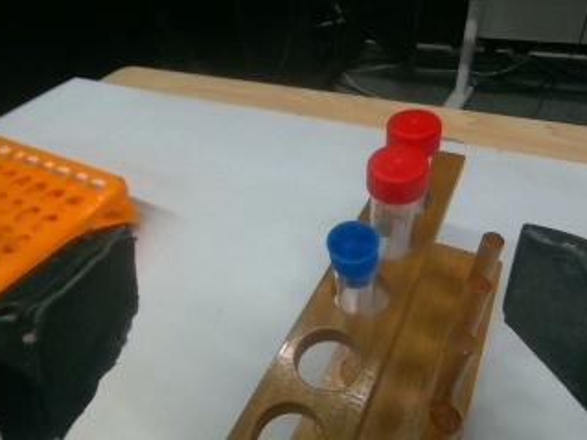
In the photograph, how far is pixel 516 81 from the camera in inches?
66.30

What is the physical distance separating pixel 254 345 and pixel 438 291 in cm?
11.2

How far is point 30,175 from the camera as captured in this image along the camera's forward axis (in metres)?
0.32

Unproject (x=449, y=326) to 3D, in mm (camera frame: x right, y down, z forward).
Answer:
(84, 57, 218)

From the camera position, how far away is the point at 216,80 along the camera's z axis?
58.2 cm

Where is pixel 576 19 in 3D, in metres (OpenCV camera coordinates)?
(0.909, -0.645, 1.307)

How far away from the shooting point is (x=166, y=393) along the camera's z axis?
0.22 meters

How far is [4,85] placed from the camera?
1.07 metres

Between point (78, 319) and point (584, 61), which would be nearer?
point (78, 319)

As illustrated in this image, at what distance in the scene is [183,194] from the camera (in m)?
0.36

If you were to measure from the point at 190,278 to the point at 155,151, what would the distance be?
7.45 inches

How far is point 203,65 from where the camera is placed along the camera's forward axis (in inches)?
63.99

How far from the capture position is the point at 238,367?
0.752ft

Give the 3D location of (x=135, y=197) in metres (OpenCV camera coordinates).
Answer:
(-0.144, -0.020, 0.359)

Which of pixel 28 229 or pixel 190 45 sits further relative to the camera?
pixel 190 45

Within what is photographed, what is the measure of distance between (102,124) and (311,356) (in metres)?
0.40

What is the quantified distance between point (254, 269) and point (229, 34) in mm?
1448

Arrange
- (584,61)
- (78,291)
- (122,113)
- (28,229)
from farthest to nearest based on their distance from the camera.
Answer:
(584,61)
(122,113)
(28,229)
(78,291)

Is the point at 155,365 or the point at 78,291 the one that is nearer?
the point at 78,291

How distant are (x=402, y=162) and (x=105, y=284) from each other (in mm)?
101

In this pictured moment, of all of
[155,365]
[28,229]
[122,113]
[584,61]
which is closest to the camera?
[155,365]

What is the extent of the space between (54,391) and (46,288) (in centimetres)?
1.6

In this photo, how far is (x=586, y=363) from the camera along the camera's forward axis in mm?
71
